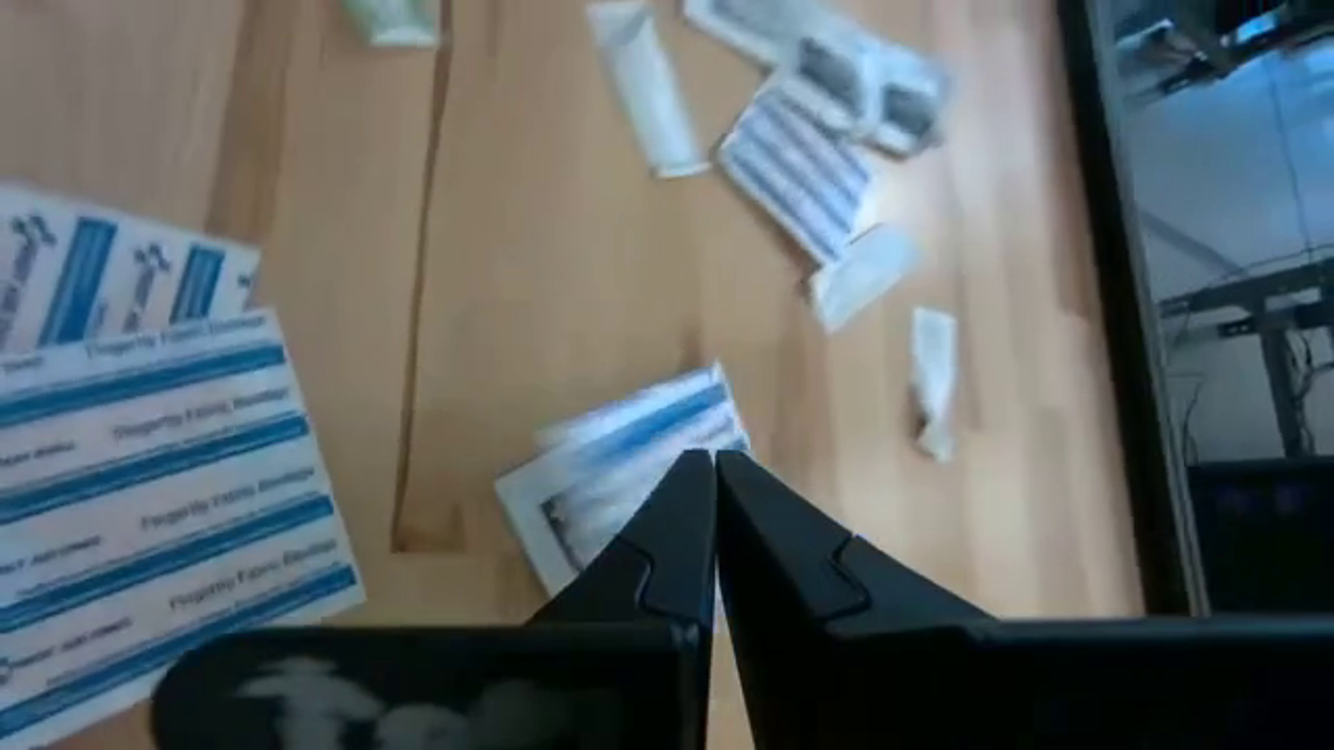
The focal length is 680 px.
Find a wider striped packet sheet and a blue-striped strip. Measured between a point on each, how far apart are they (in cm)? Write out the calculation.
Wider striped packet sheet: at (174, 538), depth ≈ 12.5 cm
Blue-striped strip: at (94, 232), depth ≈ 12.7 cm
Difference in the image plane ≈ 6.0 cm
Depth difference = 12.7 - 12.5 = 0.2 cm
Distance = √(difference in the image plane² + depth difference²) = √(6.0² + 0.2²) = 6.0 cm
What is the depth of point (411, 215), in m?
0.163
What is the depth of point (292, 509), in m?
0.137
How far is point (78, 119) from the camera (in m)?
0.130
